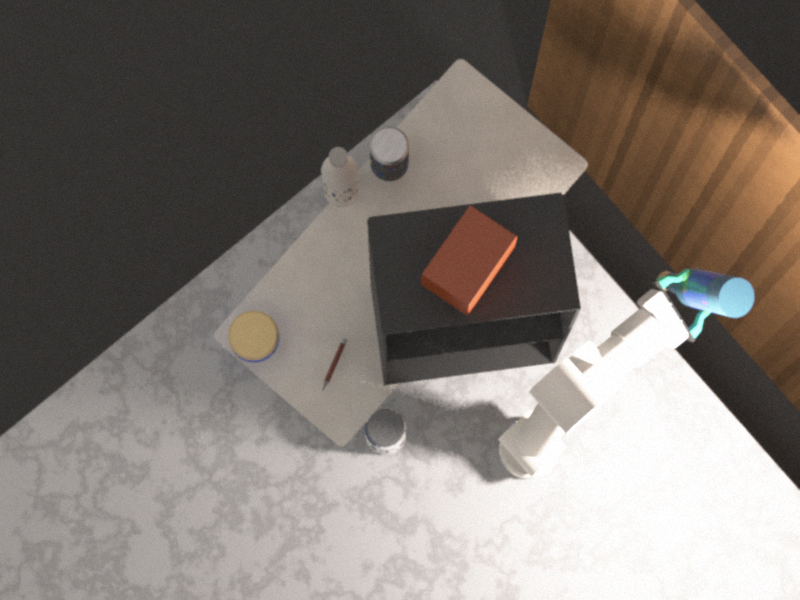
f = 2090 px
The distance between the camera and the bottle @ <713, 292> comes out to 314 centimeters.
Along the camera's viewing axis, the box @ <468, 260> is 299 centimeters out.
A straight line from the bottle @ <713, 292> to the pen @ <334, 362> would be 71 centimeters long.
